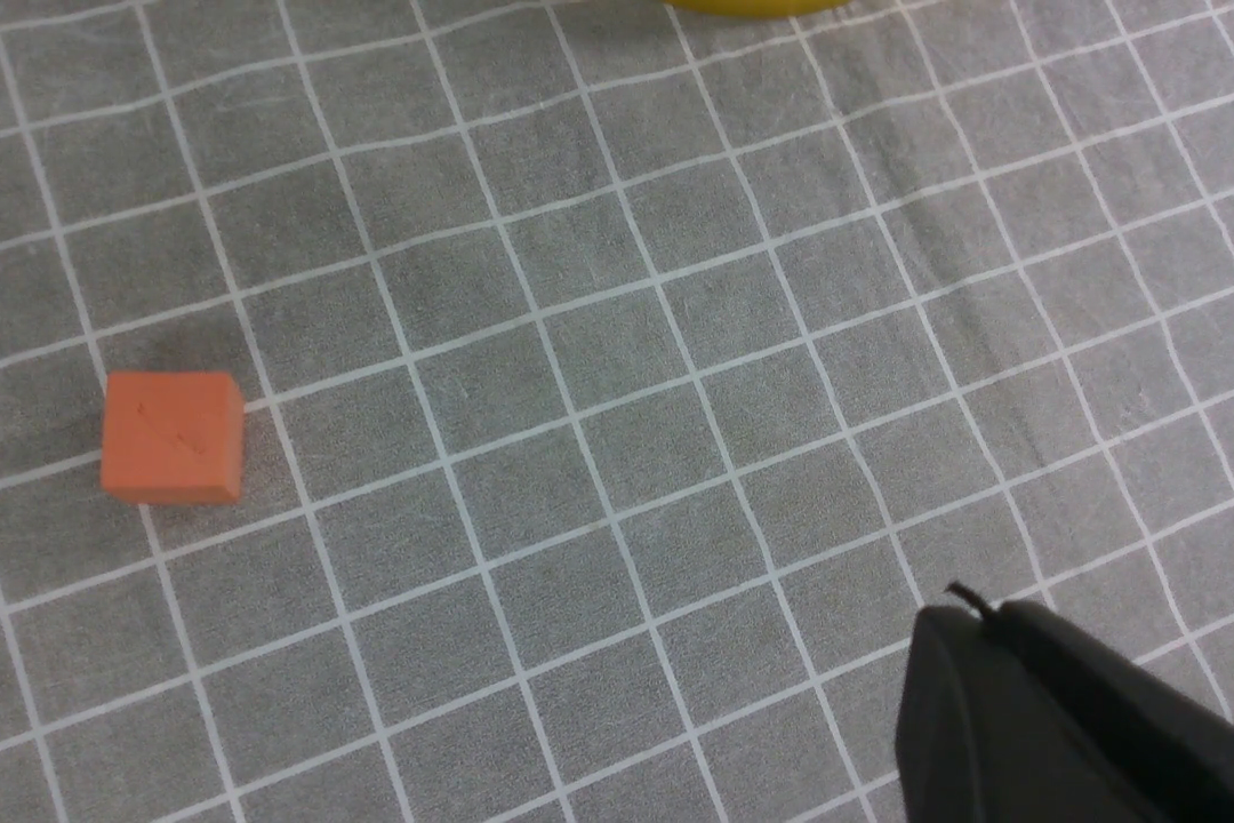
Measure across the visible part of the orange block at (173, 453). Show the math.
Actual size: about 4.1 cm
Edge pixels: (173, 372), (173, 504)
Apparent size = 504 - 372 = 132 px
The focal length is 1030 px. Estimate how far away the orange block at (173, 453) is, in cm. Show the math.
Distance = focal length * actual size / apparent size = 1030 * 4.1 / 132 = 32.0 cm
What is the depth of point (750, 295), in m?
0.40
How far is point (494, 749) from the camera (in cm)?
34.0
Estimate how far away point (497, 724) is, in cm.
34.2
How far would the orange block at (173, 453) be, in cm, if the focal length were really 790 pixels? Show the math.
Distance = focal length * actual size / apparent size = 790 * 4.1 / 132 = 24.5 cm
